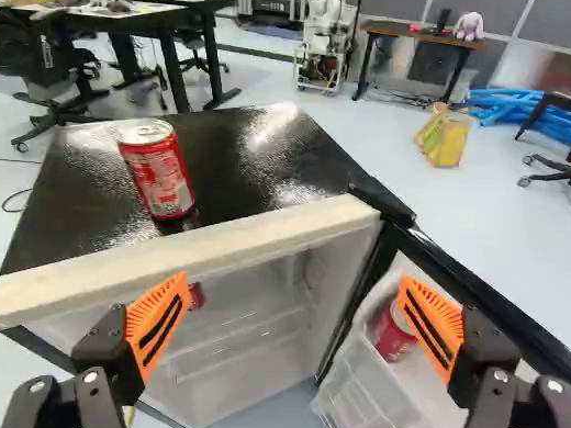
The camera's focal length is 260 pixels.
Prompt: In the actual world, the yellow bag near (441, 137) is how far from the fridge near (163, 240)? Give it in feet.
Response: 7.0

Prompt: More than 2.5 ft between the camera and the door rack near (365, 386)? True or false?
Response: false

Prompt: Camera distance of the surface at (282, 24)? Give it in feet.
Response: 16.8

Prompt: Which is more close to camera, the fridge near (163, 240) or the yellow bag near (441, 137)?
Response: fridge

